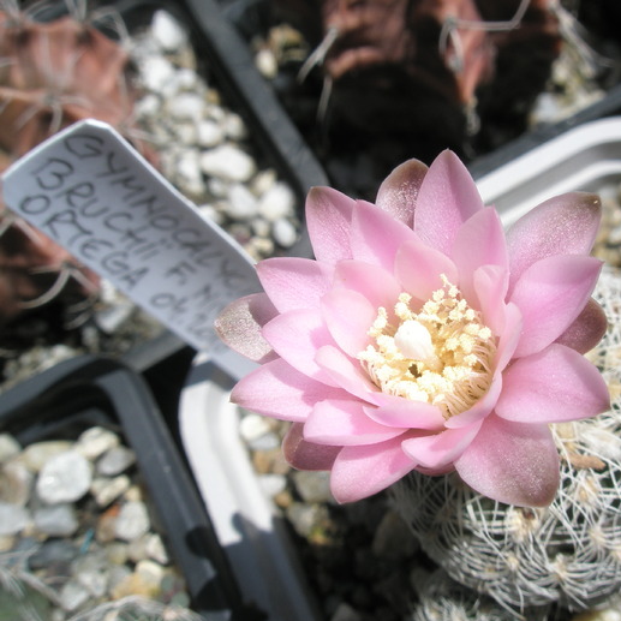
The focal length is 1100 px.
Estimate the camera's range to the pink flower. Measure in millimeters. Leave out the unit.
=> 119
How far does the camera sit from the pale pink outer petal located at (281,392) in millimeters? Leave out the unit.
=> 112
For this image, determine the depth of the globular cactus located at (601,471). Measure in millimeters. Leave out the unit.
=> 125
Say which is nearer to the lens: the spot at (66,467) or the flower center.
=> flower center
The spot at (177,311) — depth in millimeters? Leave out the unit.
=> 148
